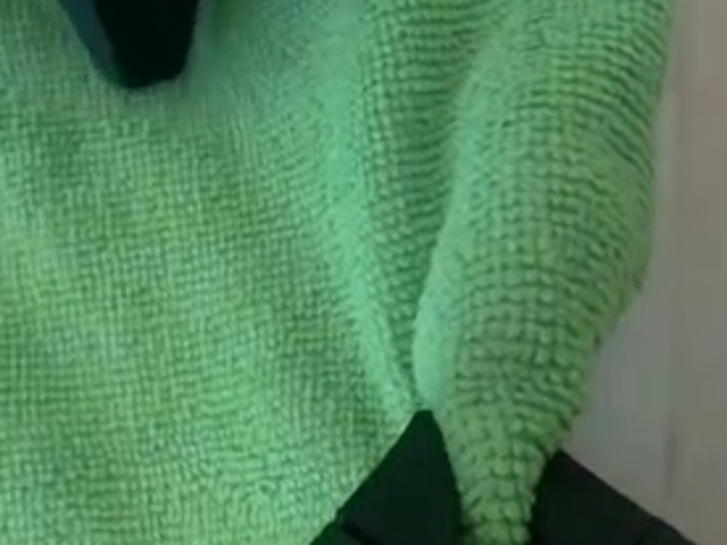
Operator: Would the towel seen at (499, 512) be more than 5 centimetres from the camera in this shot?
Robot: Yep.
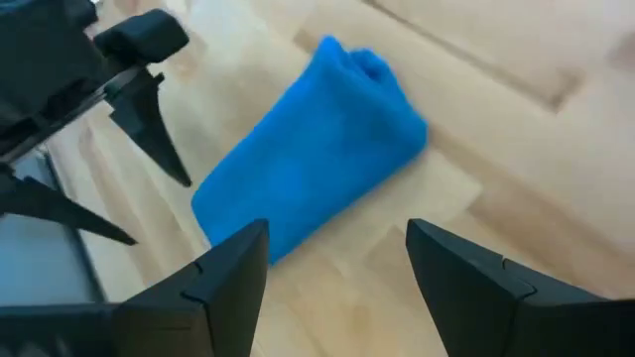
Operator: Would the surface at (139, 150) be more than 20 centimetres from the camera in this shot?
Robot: Yep.
